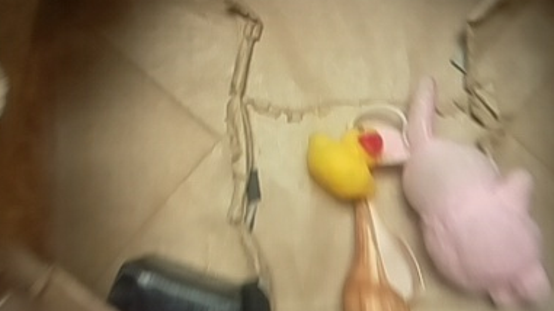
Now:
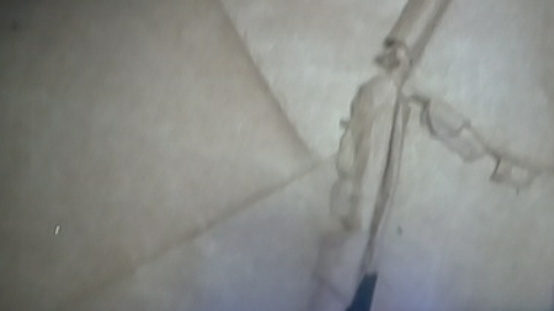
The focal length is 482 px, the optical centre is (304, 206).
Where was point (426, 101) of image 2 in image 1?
[252, 101]
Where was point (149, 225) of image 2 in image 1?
[167, 181]
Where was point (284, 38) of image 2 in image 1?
[194, 96]
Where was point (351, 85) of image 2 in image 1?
[223, 104]
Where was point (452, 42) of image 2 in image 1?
[256, 77]
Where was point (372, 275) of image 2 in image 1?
[256, 170]
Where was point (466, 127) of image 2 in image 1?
[269, 106]
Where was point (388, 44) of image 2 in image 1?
[232, 85]
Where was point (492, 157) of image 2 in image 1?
[284, 113]
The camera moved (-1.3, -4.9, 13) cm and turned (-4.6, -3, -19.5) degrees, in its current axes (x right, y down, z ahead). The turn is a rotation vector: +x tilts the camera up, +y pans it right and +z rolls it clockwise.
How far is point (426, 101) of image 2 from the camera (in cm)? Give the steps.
Match in image 1: (252, 101)
Lens distortion: small
Corrected for the turn = (252, 101) rotated by (4.6, 3, 19.5) degrees = (321, 53)
Shift in x = 321 - 426 = -105 px
Pixels from centre = 321 - 304 = 17 px
Depth = (focal length * move right - pixels from centre * move ahead) / shift = (482 * (-1.3) - 17 * 13) / (-105) = (-626.6 - 221) / (-105) = -847.6 / (-105) = 8.1 cm
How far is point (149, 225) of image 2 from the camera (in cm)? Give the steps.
Match in image 1: (167, 181)
Lens distortion: small
Corrected for the turn = (167, 181) rotated by (4.6, 3, 19.5) degrees = (215, 103)
Shift in y = 103 - 225 = -122 px
Pixels from centre = 103 - 206 = -103 px
Depth = (focal length * move down - pixels from centre * move ahead) / shift = (482 * (-4.9) - (-103) * 13) / (-122) = (-2361.8 - (-1339)) / (-122) = -1022.8 / (-122) = 8.4 cm
